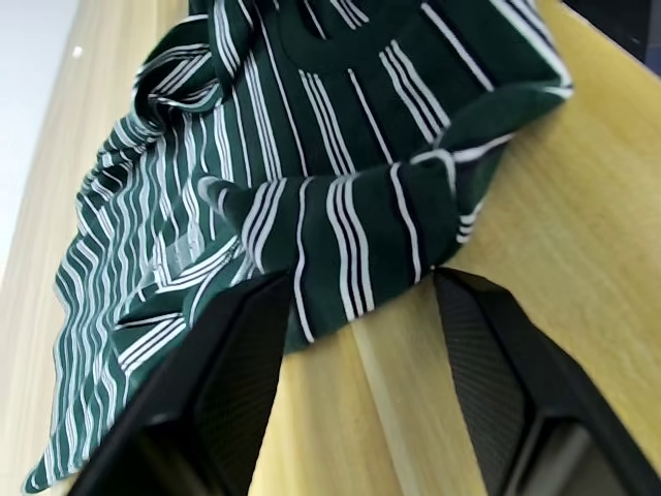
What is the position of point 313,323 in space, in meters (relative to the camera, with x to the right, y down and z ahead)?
(-0.011, 0.023, 0.121)

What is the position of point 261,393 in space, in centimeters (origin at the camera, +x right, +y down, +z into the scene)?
(-1.9, 3.1, 7.5)

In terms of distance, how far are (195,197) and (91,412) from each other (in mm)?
157

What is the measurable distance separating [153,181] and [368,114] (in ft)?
0.67

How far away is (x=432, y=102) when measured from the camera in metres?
0.12

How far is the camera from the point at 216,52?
201 millimetres

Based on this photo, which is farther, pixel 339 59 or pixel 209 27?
pixel 209 27

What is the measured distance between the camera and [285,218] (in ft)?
0.42

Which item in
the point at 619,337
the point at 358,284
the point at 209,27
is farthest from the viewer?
the point at 209,27

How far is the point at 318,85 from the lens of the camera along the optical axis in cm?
15.5

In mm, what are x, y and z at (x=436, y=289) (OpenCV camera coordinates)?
(30, 8, 99)

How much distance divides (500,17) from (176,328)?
19.4 centimetres

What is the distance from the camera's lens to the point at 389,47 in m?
0.13

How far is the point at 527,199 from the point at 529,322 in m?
0.05

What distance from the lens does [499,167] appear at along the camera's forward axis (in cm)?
9.8

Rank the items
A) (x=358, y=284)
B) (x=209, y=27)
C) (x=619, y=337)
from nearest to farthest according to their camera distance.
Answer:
(x=619, y=337)
(x=358, y=284)
(x=209, y=27)

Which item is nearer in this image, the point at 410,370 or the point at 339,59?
the point at 410,370

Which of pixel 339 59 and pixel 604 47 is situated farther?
pixel 339 59

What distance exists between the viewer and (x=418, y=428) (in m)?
0.10

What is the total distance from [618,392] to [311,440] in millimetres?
100

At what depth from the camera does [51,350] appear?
317 mm

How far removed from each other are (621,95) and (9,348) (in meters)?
0.64

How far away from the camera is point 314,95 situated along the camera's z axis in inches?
6.12
